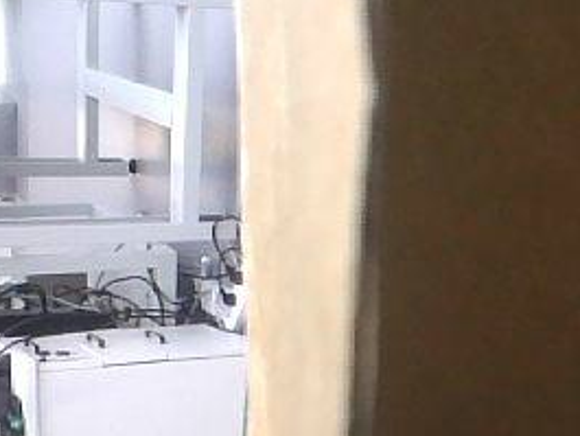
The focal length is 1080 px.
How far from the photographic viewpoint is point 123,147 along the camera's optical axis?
3545 millimetres

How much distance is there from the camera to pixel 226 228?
2988mm

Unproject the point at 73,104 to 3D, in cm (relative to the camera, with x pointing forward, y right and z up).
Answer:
(379.7, -75.3, 39.4)

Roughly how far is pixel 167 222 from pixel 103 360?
1.931 ft

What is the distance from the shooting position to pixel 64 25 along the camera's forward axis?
12.691 feet

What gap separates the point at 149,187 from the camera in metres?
3.35

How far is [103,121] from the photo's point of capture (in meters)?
3.70

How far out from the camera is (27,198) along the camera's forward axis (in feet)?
12.16

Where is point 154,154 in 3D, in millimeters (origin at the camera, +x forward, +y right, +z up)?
(3299, -412, 192)

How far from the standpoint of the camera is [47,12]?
13.355 ft

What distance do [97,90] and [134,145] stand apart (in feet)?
0.68

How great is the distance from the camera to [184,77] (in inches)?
110.33

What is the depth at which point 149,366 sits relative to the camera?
2.59 meters

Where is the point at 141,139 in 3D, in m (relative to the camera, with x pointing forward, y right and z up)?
(3.396, -0.464, 0.245)
